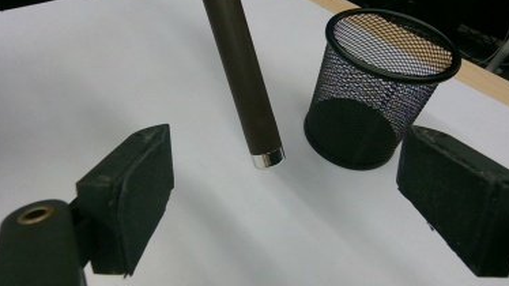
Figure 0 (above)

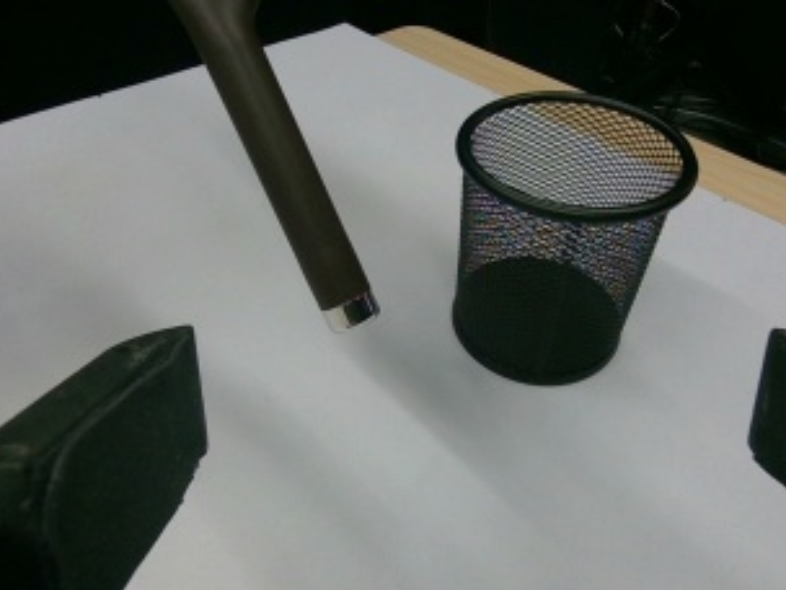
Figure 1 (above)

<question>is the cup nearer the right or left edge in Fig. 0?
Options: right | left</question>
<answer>right</answer>
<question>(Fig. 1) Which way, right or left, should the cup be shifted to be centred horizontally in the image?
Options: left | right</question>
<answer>left</answer>
